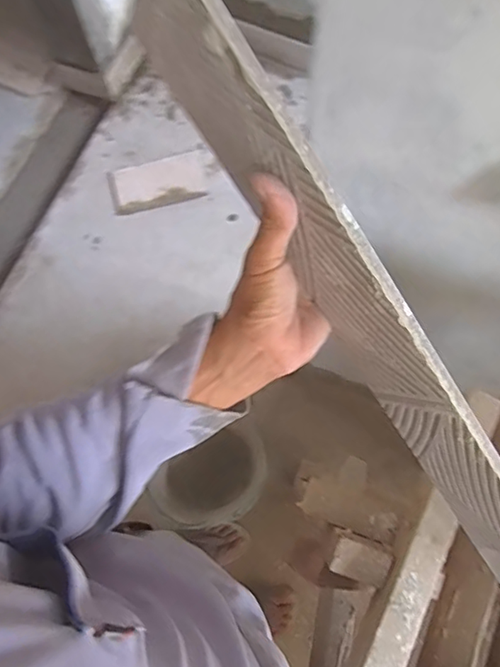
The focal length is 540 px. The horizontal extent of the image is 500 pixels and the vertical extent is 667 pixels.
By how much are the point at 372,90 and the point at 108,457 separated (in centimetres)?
38.3

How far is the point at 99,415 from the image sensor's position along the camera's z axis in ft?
1.16

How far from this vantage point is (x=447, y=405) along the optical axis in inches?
12.91

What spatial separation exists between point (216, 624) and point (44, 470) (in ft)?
0.48

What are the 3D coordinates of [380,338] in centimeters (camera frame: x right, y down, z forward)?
(8.5, 0.4, 34.5)

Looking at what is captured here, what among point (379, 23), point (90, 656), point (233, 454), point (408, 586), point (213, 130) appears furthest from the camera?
point (233, 454)

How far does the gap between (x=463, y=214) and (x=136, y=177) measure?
119.7cm

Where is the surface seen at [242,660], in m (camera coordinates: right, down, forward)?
(-0.005, 0.203, 0.318)

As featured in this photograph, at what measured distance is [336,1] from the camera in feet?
1.41

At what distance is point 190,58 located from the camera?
328mm

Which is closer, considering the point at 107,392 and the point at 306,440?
the point at 107,392

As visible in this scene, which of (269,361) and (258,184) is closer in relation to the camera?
(258,184)

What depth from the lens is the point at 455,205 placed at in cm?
57.3

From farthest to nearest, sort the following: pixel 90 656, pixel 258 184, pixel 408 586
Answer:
pixel 408 586 > pixel 258 184 > pixel 90 656

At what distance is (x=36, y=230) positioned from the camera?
155.5 cm

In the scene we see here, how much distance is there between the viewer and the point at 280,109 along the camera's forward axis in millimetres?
288

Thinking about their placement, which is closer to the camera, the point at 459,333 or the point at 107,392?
the point at 107,392

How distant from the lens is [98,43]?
1533mm

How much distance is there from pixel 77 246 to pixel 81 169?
0.754 feet

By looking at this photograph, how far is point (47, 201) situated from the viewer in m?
1.62

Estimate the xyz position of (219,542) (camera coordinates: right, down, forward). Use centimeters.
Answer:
(-7.0, 49.4, 123.8)

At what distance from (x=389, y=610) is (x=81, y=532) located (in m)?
0.30

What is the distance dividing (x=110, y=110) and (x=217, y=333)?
5.055 ft
